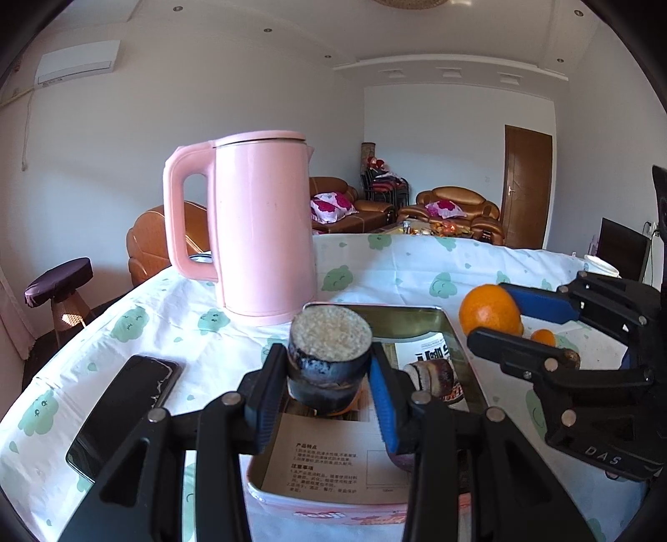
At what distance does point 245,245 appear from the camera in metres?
0.273

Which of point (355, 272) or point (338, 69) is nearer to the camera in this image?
point (355, 272)

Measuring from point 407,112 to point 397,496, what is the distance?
487.5 centimetres

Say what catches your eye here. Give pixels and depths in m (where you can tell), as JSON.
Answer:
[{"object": "tall pink kettle", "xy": [259, 233], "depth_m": 0.270}, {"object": "patterned tablecloth", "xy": [417, 266], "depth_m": 0.415}, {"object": "dark phone", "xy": [125, 413], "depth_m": 0.150}, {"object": "open tin", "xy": [457, 334]}]

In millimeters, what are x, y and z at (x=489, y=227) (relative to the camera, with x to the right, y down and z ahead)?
(2156, -769, 2812)

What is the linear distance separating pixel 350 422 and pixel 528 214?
14.990 ft

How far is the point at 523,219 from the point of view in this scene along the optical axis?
316.4 centimetres

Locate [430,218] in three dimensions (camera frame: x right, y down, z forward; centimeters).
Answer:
(136.7, -88.4, 309.6)

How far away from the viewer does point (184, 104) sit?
166.2cm

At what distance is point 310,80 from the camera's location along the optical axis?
2782mm

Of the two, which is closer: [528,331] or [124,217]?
[528,331]

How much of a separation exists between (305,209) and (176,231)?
15.4 cm

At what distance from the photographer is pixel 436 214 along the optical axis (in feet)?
10.333

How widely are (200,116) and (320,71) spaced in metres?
2.179

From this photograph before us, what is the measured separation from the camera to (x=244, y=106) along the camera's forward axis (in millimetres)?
2195

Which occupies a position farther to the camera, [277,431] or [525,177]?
[525,177]

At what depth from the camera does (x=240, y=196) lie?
0.821 feet

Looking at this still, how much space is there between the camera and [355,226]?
8.895 feet
